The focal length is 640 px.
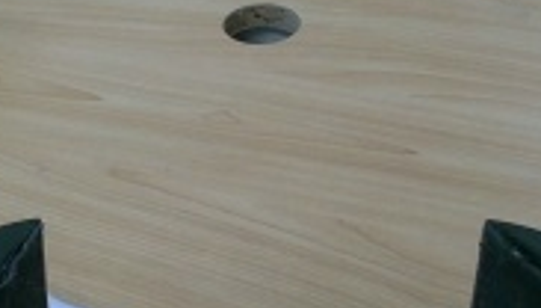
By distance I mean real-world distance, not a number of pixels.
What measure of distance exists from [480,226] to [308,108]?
0.112 m

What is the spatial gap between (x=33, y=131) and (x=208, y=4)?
0.159 meters

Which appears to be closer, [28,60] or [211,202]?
[211,202]

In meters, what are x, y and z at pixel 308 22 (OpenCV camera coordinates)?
(0.023, -0.083, 0.425)

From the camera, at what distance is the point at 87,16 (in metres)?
0.437

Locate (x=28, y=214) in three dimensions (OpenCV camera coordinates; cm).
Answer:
(-11.6, 2.9, 29.6)

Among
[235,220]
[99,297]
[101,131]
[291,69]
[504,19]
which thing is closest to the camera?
[99,297]

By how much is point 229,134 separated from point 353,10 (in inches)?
5.71

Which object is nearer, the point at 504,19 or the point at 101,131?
the point at 101,131

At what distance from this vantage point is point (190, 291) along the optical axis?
262mm

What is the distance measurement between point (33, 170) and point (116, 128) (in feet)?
0.164

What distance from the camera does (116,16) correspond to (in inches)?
17.18

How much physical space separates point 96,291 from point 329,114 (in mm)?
159

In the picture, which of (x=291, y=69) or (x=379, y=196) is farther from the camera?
(x=291, y=69)

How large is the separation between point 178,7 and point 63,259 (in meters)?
0.224

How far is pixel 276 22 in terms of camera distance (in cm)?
42.6

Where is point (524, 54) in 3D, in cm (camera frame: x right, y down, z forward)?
(14.4, -5.5, 39.0)

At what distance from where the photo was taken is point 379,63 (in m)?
0.387

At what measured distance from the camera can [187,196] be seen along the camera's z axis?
305mm

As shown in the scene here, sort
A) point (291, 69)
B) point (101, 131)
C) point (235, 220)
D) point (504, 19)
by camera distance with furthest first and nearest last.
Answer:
point (504, 19) > point (291, 69) > point (101, 131) > point (235, 220)

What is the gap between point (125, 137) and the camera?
1.111 ft

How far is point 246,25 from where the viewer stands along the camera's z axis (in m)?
0.423

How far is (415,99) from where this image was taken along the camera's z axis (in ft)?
1.180
